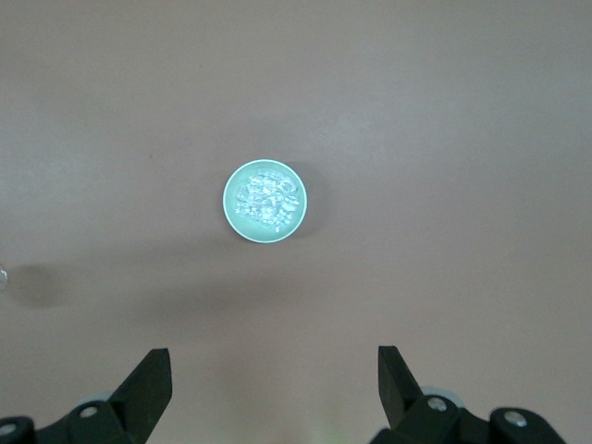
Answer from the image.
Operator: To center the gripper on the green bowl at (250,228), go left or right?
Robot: In the photo, the green bowl at (250,228) is found to the left of the gripper.
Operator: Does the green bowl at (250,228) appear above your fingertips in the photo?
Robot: Yes.
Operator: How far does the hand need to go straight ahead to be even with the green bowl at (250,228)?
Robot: Measured along the approach axis, the fingertips are short of the green bowl at (250,228) by 44.4 cm.
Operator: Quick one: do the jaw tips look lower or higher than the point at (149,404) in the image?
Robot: In the image, the jaw tips appear higher than the point at (149,404).
